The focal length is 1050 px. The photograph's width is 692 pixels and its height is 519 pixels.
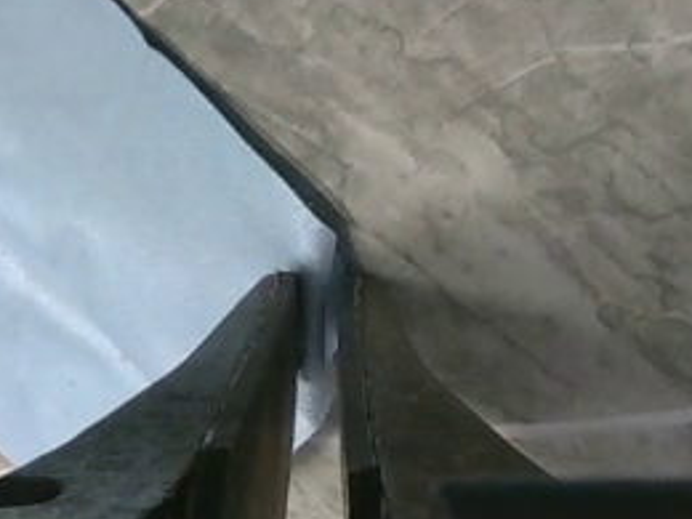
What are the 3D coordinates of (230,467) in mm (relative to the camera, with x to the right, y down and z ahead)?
(-11, 19, 100)

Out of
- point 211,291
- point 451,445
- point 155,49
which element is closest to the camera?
point 451,445

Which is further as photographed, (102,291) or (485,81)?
(102,291)

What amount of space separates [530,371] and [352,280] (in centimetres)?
2.8

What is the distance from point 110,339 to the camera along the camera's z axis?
0.633 ft

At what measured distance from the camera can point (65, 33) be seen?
0.510 feet

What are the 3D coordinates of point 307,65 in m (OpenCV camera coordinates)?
(-0.005, -0.025, 0.134)

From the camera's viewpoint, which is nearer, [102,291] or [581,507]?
[581,507]

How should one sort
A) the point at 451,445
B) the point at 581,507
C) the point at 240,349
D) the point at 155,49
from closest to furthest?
the point at 581,507 → the point at 451,445 → the point at 240,349 → the point at 155,49

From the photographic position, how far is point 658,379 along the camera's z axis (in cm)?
13.1

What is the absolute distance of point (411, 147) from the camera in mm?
132

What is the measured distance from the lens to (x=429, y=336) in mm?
149

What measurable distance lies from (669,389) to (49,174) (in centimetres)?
10.6

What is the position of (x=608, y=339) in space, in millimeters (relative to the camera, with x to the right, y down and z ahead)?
(33, 10, 132)

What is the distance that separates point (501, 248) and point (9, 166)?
9.4 cm

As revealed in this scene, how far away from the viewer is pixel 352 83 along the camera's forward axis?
0.13 metres

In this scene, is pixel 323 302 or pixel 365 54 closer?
pixel 365 54

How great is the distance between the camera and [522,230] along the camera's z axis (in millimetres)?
130

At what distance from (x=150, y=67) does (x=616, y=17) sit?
70 millimetres

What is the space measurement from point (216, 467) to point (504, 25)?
57 millimetres

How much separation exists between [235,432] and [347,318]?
0.147 ft

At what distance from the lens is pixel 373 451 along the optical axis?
3.42 inches

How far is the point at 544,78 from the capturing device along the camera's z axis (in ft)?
0.38
